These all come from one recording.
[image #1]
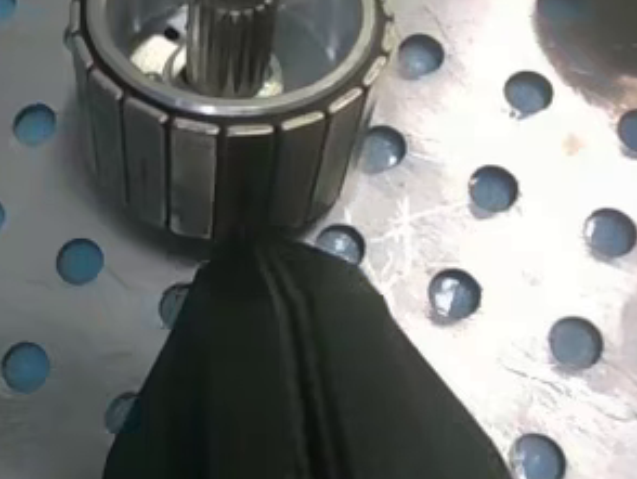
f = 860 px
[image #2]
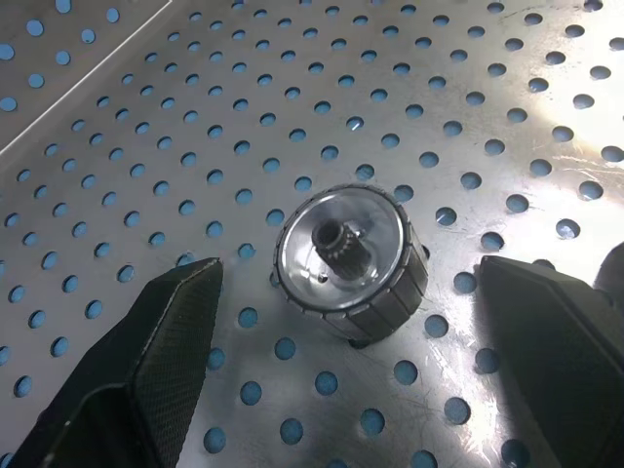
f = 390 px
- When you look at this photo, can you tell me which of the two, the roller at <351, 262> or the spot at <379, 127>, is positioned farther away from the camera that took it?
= spot at <379, 127>
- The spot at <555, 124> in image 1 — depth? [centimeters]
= 12.0
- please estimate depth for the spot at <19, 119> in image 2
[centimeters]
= 17.1
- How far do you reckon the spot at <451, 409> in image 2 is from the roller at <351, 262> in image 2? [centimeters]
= 4.6
